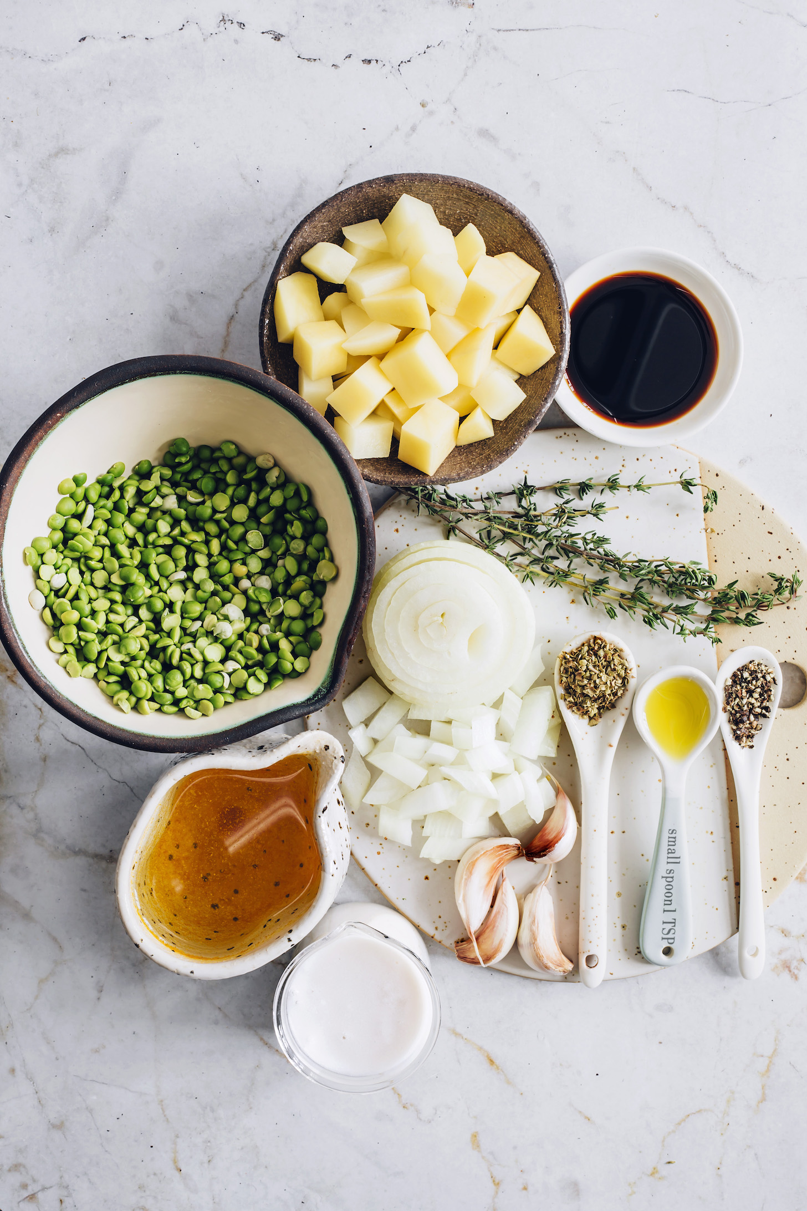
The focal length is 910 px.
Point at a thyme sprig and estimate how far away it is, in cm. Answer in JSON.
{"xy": [593, 551], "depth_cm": 40.5}
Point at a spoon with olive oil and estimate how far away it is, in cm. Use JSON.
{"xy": [674, 747], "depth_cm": 40.2}
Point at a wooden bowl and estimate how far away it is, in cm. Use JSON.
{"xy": [496, 240], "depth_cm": 37.7}
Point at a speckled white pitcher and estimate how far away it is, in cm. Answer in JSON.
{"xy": [323, 833], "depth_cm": 33.0}
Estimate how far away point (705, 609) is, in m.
0.41
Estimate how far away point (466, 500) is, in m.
0.40
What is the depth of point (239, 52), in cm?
40.9
